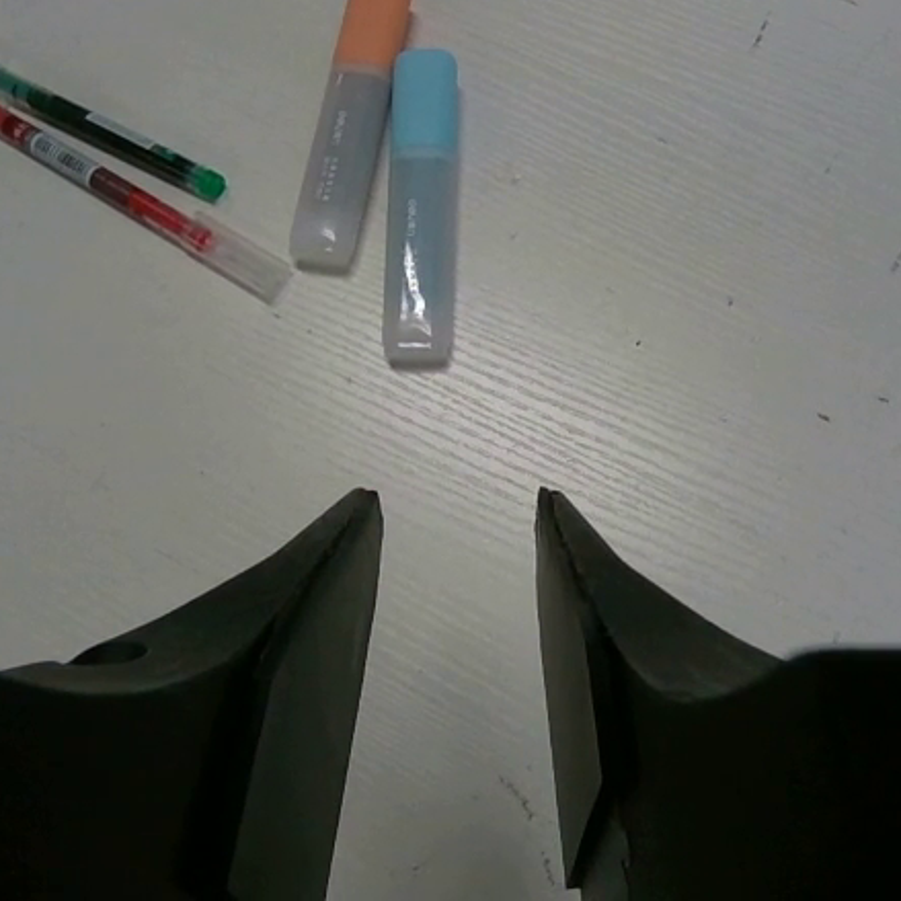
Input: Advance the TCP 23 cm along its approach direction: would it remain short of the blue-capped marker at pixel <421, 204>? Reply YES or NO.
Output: NO
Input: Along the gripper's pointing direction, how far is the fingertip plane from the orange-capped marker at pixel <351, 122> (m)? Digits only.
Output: 0.188
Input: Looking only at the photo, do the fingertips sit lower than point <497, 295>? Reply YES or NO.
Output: YES
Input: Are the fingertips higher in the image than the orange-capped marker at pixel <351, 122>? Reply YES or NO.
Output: NO
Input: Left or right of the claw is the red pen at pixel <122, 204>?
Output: left
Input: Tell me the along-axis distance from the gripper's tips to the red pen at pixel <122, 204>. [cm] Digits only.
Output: 16.9
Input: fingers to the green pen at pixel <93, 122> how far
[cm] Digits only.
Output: 24.9
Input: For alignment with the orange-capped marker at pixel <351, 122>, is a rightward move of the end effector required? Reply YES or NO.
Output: NO
